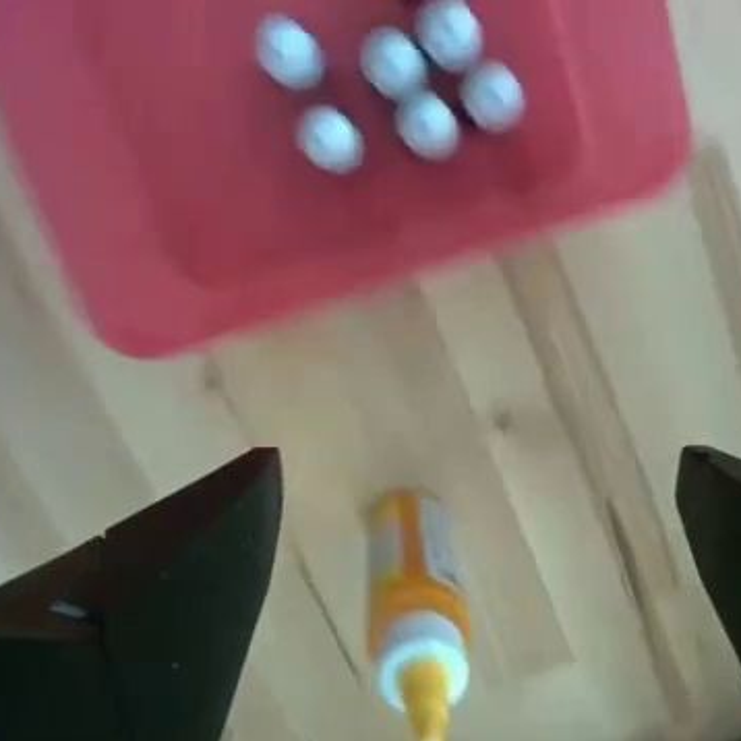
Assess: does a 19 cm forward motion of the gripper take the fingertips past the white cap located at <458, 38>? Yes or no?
Yes

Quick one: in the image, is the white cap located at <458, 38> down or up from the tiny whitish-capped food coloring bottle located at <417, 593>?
Up

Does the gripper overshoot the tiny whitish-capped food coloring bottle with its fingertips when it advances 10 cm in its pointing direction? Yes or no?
Yes

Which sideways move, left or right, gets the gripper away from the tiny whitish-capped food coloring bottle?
Right

